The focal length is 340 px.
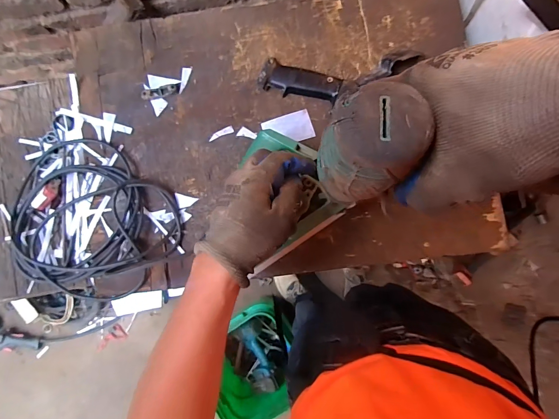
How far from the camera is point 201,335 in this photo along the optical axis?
1.041 feet

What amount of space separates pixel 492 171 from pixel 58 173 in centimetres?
64.6

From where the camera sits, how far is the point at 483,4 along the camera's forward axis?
0.563 m

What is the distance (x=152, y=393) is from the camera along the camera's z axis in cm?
32.1

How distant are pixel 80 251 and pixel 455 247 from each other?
2.059ft

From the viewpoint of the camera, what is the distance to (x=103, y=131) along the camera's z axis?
0.581 metres

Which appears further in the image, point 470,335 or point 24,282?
point 24,282

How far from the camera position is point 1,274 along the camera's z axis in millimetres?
592

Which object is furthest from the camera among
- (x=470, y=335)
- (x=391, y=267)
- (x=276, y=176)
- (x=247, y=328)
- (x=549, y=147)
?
(x=391, y=267)

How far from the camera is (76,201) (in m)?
0.582

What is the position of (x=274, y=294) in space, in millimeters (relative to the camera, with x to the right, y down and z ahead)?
(-23, 347, 1404)

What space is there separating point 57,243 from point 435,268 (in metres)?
1.270

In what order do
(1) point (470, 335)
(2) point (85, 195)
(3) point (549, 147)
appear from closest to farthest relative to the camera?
(3) point (549, 147), (1) point (470, 335), (2) point (85, 195)

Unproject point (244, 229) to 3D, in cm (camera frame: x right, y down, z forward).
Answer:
(-3.2, 1.8, 30.8)

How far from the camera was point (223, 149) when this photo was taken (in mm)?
572

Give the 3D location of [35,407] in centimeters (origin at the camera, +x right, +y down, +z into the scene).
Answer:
(-101.9, 82.3, 144.0)

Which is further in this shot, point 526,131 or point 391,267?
point 391,267

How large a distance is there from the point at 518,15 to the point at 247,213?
52.4 cm

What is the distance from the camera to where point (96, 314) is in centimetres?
142.8

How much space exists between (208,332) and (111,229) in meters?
0.354

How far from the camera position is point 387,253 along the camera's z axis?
553 millimetres

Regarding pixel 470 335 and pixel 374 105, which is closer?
pixel 374 105

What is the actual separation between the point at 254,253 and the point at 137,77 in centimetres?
44.5
